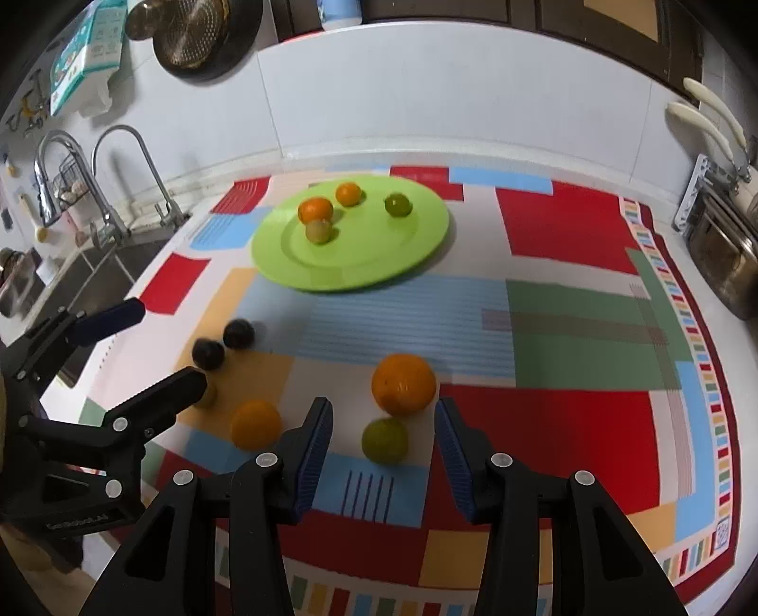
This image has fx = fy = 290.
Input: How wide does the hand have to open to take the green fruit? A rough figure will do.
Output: 28 mm wide.
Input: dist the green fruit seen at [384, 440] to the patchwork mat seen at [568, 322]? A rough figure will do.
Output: 184 mm or so.
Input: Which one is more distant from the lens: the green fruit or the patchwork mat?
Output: It would be the patchwork mat.
